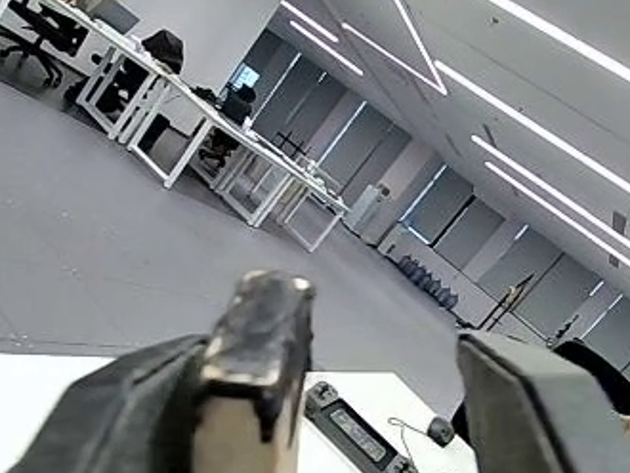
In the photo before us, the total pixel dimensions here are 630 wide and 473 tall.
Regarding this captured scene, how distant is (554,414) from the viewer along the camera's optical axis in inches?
2.42

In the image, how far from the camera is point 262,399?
0.07 m

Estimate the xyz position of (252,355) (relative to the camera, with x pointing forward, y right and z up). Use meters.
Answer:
(0.078, -0.009, -0.016)

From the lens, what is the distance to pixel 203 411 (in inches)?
3.01

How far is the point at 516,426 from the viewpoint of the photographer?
0.215ft

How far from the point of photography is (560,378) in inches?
2.62

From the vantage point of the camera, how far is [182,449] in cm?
7.9

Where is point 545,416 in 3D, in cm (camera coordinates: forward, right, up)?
(6.2, 2.6, -2.0)

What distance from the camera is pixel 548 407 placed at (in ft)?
0.20

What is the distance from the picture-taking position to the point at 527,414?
63 millimetres

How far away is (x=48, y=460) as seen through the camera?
0.205ft

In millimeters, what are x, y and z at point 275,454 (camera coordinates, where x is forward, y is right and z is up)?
(78, -6, -31)
